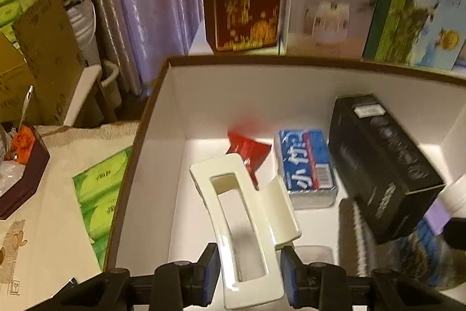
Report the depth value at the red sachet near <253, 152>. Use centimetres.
30.8
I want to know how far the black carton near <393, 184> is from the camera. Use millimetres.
211
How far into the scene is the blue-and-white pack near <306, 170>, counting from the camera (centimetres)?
28.4
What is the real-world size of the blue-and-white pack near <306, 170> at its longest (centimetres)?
8.5
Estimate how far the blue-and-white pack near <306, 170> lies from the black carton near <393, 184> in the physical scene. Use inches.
3.7
